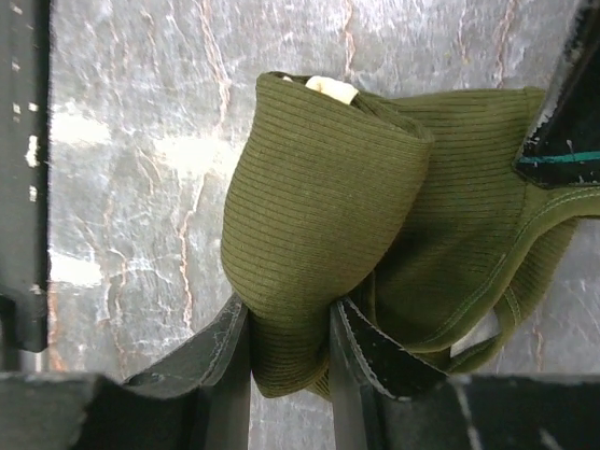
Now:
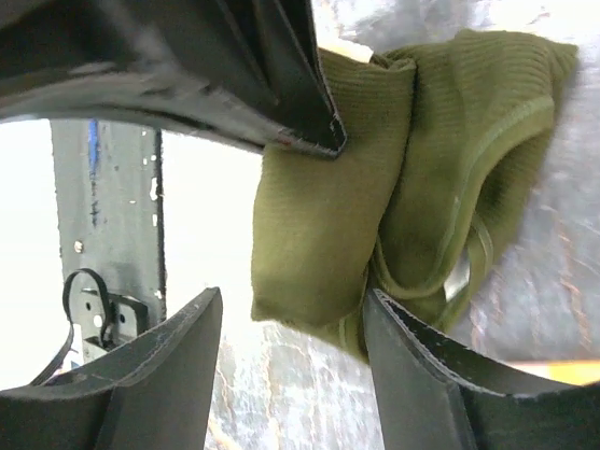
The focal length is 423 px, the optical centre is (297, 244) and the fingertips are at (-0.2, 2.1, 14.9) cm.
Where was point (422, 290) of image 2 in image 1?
[420, 348]
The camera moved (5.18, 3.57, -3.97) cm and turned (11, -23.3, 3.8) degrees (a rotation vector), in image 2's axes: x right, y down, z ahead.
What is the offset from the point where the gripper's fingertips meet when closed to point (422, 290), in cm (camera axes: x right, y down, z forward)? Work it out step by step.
Match in image 1: (420, 348)
Lens distortion: small
Corrected for the turn = (420, 348) rotated by (-11, 23.3, -3.8) degrees = (681, 463)
Disparity in x = 681 - 422 = 259 px
Pixels from centre = 681 - 297 = 384 px
Depth = (focal length × move right - pixels from centre × move ahead) / disparity = (423 × 5.18 - 384 × (-3.97)) / 259 = (2191.14 - (-1524.48)) / 259 = 3715.62 / 259 = 14.3 cm
Right of the camera = (x - centre x) × depth / focal length = (422 - 297) × 14.3 / 423 = 4.2 cm
Down from the camera = (y - centre y) × depth / focal length = (290 - 244) × 14.3 / 423 = 1.6 cm
Offset = (right, down, depth) - fingertips = (4.2, 1.6, 14.3) - (-0.2, 2.1, 14.9) = (4.4, -0.5, -0.6) cm
Between the fingers? maybe
